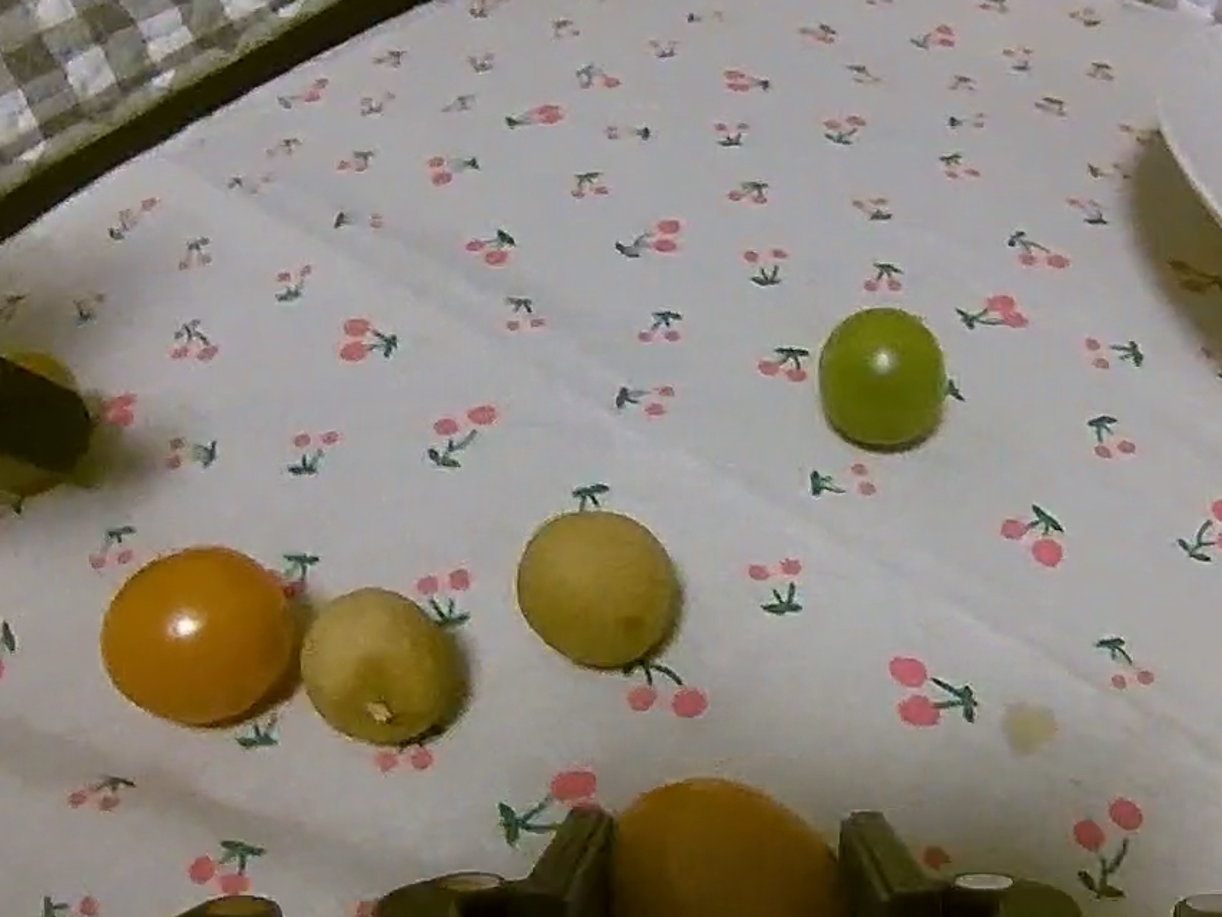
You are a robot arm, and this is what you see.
Would the part of the cloth @ (1182,616) be in the half of this photo touching the neighbouring image if the neighbour went on the right? yes
If someone denied that the green fruit @ (880,357) is farther from the camera than the yellow fruit @ (729,894), would they be right or wrong? wrong
With y measured upward from the image's bottom edge, which of the yellow fruit @ (729,894) or the green fruit @ (880,357) comes first when sorting by y descending? the green fruit
